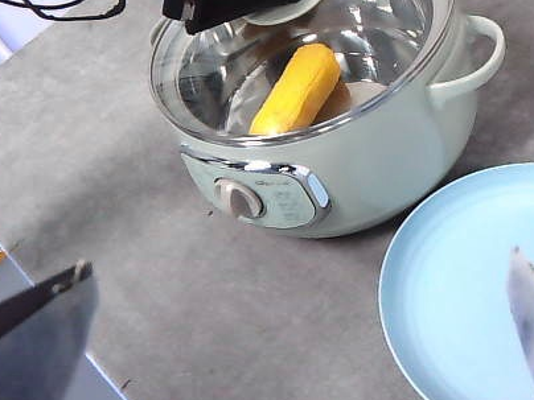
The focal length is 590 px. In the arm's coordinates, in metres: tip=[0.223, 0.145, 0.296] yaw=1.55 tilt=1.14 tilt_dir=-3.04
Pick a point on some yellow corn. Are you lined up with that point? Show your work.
Yellow corn: at (298, 90)
Going straight down, the gripper lands: below the image
Offset right in the image: about -0.058 m
Offset up in the image: about 0.304 m
Image right, in the arm's axes = (cos(yaw), sin(yaw)) = (cos(1.55), sin(1.55)) = (0.021, 1.000)
Image up, in the arm's axes = (-sin(yaw), cos(yaw)) = (-1.000, 0.021)
Move = offset right * image right + offset up * image up = -0.058 * (0.021, 1.000) + 0.304 * (-1.000, 0.021) = (-0.305, -0.052) m
Goal = tip + move = (0.223, 0.145) + (-0.305, -0.052) = (-0.082, 0.093) m
Length of the move = sqrt((-0.305)^2 + (-0.052)^2) = 0.309 m
Lined up (within 0.02 m)? 0.309 >= 0.02, so no
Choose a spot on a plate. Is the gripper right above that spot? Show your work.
Plate: at (476, 291)
Going straight down, the gripper lands: below the image
Offset right in the image: about 0.052 m
Offset up in the image: about 0.147 m
Image right, in the arm's axes = (cos(yaw), sin(yaw)) = (cos(1.55), sin(1.55)) = (0.021, 1.000)
Image up, in the arm's axes = (-sin(yaw), cos(yaw)) = (-1.000, 0.021)
Move = offset right * image right + offset up * image up = 0.052 * (0.021, 1.000) + 0.147 * (-1.000, 0.021) = (-0.146, 0.055) m
Goal = tip + move = (0.223, 0.145) + (-0.146, 0.055) = (0.077, 0.200) m
Length of the move = sqrt((-0.146)^2 + 0.055^2) = 0.156 m
Lined up (within 0.02 m)? 0.156 >= 0.02, so no
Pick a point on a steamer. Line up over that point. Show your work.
Steamer: at (377, 165)
Going straight down, the gripper lands: below the image
Offset right in the image: about 0.000 m
Offset up in the image: about 0.206 m
Image right, in the arm's axes = (cos(yaw), sin(yaw)) = (cos(1.55), sin(1.55)) = (0.021, 1.000)
Image up, in the arm's axes = (-sin(yaw), cos(yaw)) = (-1.000, 0.021)
Move = offset right * image right + offset up * image up = 0.000 * (0.021, 1.000) + 0.206 * (-1.000, 0.021) = (-0.206, 0.004) m
Goal = tip + move = (0.223, 0.145) + (-0.206, 0.004) = (0.017, 0.149) m
Length of the move = sqrt((-0.206)^2 + 0.004^2) = 0.206 m
Lined up already (within 0.02 m)? 0.206 >= 0.02, so no
